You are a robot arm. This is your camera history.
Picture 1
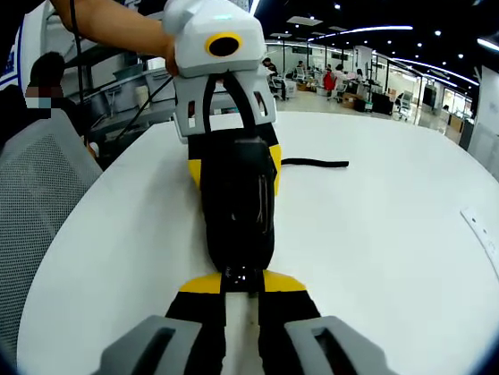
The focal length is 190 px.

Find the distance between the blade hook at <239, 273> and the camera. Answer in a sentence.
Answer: The picture puts the blade hook at <239, 273> at a depth of 11.1 centimeters.
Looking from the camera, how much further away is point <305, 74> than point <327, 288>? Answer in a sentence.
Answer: The distance from the camera to point <305, 74> exceeds that to point <327, 288> by 482.8 centimeters.
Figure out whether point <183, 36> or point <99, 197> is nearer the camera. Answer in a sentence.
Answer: Of point <183, 36> and point <99, 197>, the one nearer the lens is point <183, 36>.
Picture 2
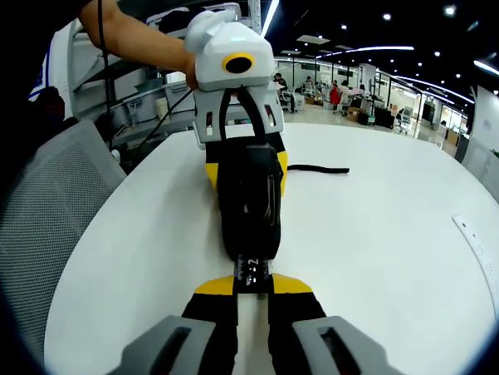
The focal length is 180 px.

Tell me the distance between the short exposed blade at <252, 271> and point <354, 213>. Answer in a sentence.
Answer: Going straight from the short exposed blade at <252, 271> to point <354, 213> covers 13.9 centimeters.
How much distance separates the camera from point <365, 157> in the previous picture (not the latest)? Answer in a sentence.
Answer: Along the camera's viewing axis, point <365, 157> in the previous picture (not the latest) is 27.7 centimeters out.
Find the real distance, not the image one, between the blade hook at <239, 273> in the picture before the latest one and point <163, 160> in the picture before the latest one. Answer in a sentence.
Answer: From the blade hook at <239, 273> in the picture before the latest one to point <163, 160> in the picture before the latest one it is 23.8 centimeters.
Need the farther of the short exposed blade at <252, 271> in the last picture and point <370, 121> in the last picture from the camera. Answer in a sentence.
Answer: Between the short exposed blade at <252, 271> in the last picture and point <370, 121> in the last picture, the object deeper in the scene is point <370, 121> in the last picture.
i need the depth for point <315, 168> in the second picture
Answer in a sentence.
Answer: The distance between the lens and point <315, 168> in the second picture is 25.8 centimeters.
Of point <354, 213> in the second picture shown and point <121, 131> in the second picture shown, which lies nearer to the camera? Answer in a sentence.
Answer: Of point <354, 213> in the second picture shown and point <121, 131> in the second picture shown, the camera is closer to point <354, 213> in the second picture shown.
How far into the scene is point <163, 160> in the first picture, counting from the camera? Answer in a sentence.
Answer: The camera sees point <163, 160> in the first picture at a depth of 28.2 centimeters.
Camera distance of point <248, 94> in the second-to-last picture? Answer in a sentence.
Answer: The camera is separated from point <248, 94> in the second-to-last picture by 16.2 centimeters.
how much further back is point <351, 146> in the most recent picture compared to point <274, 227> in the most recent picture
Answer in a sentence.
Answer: With point <274, 227> in the most recent picture set to zero depth, point <351, 146> in the most recent picture sits at 22.6 centimeters.
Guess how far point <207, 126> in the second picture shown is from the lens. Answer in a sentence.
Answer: Seen from the camera, point <207, 126> in the second picture shown lies at a depth of 17.2 centimeters.
